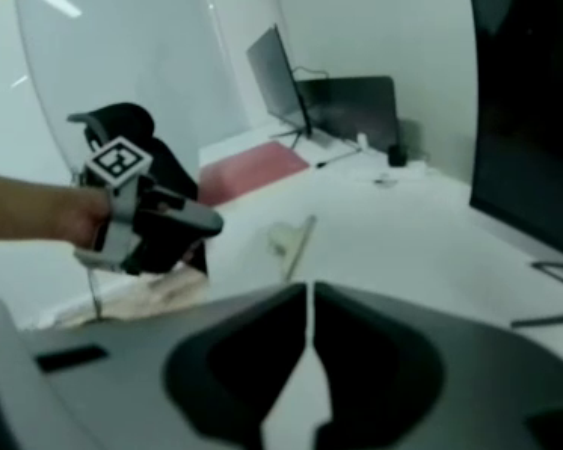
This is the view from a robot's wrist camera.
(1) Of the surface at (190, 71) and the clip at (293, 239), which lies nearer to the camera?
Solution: The clip at (293, 239)
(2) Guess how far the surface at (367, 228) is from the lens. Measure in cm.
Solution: 45.3 cm
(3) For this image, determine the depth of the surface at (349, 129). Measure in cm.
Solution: 75.1 cm
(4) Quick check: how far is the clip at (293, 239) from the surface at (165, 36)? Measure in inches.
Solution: 55.0 in
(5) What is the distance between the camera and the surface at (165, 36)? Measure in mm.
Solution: 983 mm
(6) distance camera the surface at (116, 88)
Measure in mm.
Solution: 1043 mm
